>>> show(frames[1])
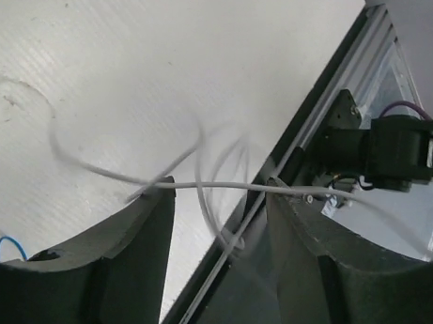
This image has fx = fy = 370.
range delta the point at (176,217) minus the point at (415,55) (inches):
-12.1
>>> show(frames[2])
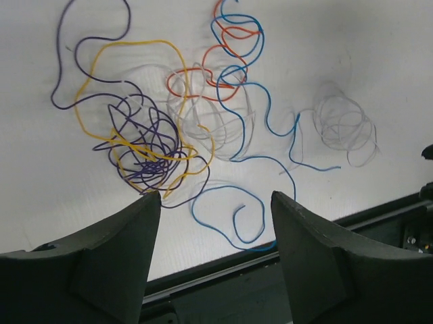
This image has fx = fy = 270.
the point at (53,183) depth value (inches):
10.4
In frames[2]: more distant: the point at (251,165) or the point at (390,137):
point at (390,137)
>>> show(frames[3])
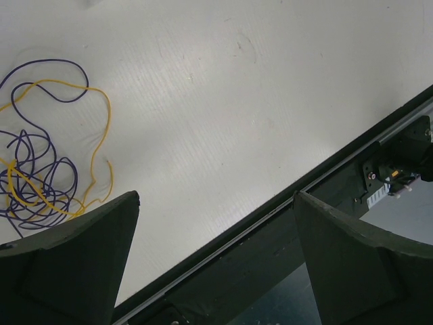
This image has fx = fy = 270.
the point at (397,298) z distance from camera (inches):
2.5
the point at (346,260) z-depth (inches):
3.5
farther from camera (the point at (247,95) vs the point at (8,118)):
point at (247,95)
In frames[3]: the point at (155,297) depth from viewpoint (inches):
15.6
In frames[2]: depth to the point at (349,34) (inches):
12.7
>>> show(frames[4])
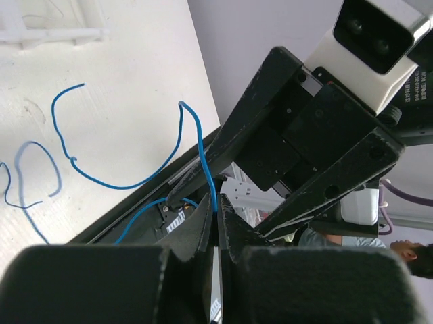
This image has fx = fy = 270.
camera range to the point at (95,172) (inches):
20.3
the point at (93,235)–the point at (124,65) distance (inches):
14.1
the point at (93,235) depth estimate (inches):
20.5
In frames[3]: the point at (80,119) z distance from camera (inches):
11.5
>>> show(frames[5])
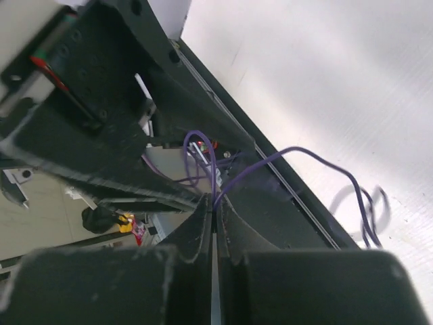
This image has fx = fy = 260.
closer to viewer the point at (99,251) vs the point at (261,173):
point at (99,251)
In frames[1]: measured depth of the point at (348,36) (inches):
22.3
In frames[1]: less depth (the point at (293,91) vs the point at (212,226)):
point at (212,226)
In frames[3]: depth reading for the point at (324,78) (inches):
16.3
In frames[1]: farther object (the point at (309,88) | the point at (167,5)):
point at (309,88)
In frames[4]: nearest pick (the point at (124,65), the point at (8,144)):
point at (8,144)
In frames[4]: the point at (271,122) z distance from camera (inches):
7.8
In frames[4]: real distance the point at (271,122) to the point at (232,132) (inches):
1.5
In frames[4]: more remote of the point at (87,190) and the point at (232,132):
point at (87,190)
